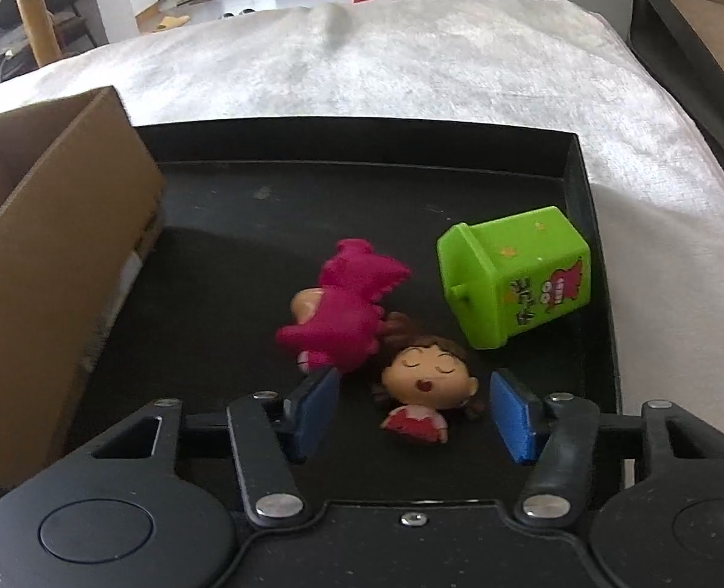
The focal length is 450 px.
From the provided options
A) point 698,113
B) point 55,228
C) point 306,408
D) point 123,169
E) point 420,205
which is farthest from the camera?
point 698,113

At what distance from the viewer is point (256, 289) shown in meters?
0.222

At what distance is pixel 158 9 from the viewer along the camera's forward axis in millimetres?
2342

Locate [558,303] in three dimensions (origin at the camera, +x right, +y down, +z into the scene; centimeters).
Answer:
(7.6, 0.4, 16.4)

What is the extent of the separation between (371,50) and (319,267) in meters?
0.302

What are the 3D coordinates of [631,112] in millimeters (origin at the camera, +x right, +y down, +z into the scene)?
(208, -140, 286)

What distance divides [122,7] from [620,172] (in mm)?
1998

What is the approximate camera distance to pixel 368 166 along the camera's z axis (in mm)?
268

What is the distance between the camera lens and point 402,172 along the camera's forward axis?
0.262 meters

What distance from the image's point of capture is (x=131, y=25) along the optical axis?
59.74 inches

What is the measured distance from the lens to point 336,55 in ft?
1.367

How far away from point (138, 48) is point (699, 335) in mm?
757

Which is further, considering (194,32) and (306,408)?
(194,32)

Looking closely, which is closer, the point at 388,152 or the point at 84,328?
the point at 84,328

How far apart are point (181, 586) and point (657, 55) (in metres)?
0.635

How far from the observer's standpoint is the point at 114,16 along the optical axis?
138.3 cm

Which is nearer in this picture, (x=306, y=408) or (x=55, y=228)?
(x=306, y=408)

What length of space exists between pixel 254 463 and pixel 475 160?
224mm

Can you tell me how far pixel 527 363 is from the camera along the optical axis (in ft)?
0.585

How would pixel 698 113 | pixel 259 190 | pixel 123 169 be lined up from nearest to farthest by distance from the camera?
pixel 123 169 → pixel 259 190 → pixel 698 113

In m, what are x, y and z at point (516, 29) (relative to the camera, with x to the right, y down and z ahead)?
(0.160, -0.284, 0.405)

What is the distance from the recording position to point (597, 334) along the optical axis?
160 millimetres

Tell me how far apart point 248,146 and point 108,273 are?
0.130 m
